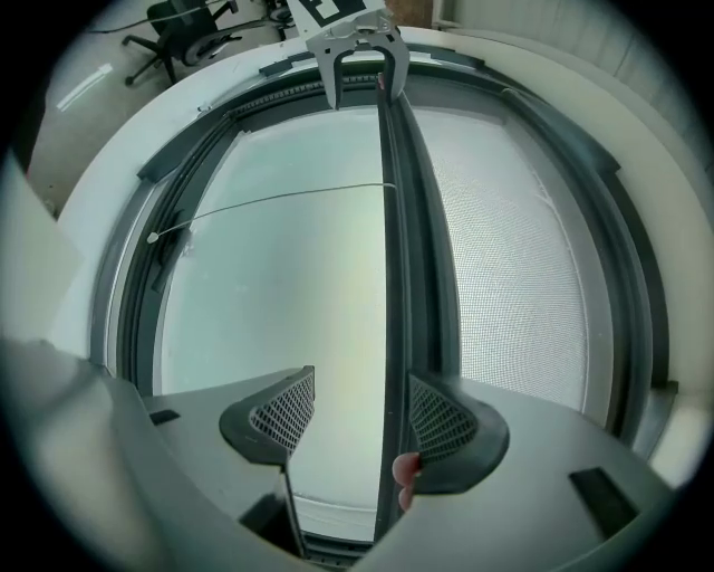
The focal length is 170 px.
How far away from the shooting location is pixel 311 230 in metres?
0.215

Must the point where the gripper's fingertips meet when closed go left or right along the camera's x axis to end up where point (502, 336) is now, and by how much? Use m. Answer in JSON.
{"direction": "right", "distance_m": 0.175}

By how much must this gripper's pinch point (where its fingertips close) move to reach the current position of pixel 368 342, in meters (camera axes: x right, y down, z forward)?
(0.016, 0.005, 0.067)

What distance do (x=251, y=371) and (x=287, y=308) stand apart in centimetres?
9.2

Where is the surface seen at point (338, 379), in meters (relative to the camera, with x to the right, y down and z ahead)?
(-0.023, 0.098, 0.166)

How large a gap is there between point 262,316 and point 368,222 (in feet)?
0.589

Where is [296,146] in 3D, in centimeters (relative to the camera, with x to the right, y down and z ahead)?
(-13.3, -29.1, 27.7)

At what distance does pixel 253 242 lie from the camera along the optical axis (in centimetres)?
21.9

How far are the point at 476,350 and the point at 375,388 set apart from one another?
0.120 metres

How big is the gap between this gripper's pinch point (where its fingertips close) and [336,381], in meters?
0.078

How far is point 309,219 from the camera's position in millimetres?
220

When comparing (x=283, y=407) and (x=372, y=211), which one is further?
(x=372, y=211)

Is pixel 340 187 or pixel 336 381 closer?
pixel 336 381

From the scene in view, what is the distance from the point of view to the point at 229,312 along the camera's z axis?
195mm

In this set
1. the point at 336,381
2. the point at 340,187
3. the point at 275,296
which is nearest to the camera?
the point at 336,381

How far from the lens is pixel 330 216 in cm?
21.8

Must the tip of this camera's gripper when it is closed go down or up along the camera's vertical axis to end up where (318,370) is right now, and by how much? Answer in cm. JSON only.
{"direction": "down", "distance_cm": 3.7}

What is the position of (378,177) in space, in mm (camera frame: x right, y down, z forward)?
(28, -170, 232)

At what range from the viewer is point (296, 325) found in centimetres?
18.4

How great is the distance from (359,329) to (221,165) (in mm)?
520

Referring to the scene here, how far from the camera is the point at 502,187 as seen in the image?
215mm

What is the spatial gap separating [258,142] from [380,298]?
1.607 ft

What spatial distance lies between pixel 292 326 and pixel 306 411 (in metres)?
0.110

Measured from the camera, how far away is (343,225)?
0.699ft

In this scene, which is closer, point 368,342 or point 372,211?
point 368,342

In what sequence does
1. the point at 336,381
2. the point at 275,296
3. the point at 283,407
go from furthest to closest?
the point at 275,296 > the point at 336,381 > the point at 283,407

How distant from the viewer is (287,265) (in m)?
0.205
